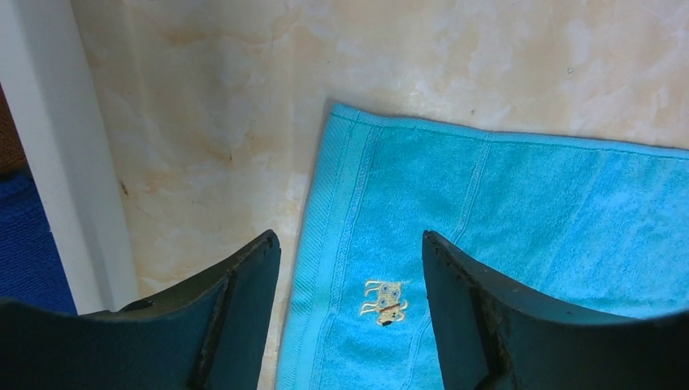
Operator: Is the light cyan towel at (563, 209) at a distance of less than 4 in from the tips of the gripper fingers? (yes/no)
Robot: no
Operator: How far left/right must the TCP travel to sit in line with the small embroidered motif? No need to be exact.
Robot: 1 in right
Operator: Report the depth value at the small embroidered motif. No need to be exact.
Robot: 10 in
